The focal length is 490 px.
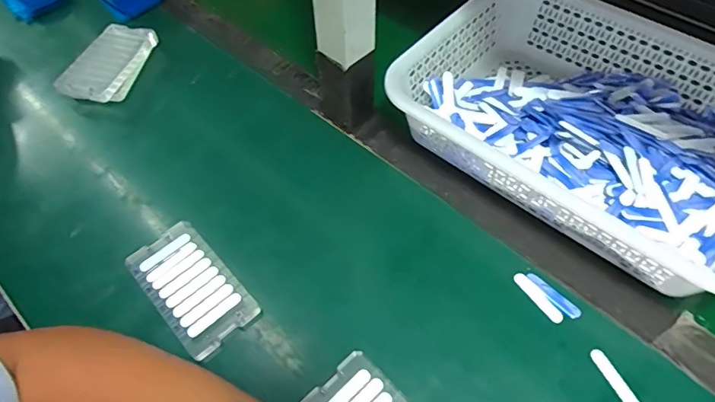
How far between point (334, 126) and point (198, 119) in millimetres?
157

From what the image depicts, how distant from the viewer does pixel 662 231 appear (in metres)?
0.424

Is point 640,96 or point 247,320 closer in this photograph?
point 247,320

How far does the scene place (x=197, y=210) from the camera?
513 millimetres

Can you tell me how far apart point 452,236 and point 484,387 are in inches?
5.51

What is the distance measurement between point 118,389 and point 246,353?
5.47 inches

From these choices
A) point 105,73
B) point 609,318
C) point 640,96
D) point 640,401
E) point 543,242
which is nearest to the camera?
point 640,401

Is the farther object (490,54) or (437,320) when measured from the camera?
(490,54)

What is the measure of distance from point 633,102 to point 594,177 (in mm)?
120

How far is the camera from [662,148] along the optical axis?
0.471 metres

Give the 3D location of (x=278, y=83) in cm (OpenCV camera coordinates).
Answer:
(-9.6, -14.1, 58.9)

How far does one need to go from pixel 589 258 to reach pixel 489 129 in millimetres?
163

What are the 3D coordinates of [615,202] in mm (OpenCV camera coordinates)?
(232, 1, 439)

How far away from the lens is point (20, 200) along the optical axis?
1.689 feet

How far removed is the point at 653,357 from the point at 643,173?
16.3cm

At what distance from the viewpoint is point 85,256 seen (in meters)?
0.467

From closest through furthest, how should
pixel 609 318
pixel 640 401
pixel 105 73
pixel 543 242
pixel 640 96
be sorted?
pixel 640 401
pixel 609 318
pixel 543 242
pixel 640 96
pixel 105 73

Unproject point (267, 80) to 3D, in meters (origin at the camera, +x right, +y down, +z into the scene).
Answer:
(-0.110, -0.147, 0.595)

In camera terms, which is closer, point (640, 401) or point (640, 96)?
point (640, 401)

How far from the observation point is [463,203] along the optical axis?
492 mm

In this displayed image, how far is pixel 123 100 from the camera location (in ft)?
1.940

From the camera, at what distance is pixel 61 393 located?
0.278m

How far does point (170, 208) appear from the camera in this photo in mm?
513
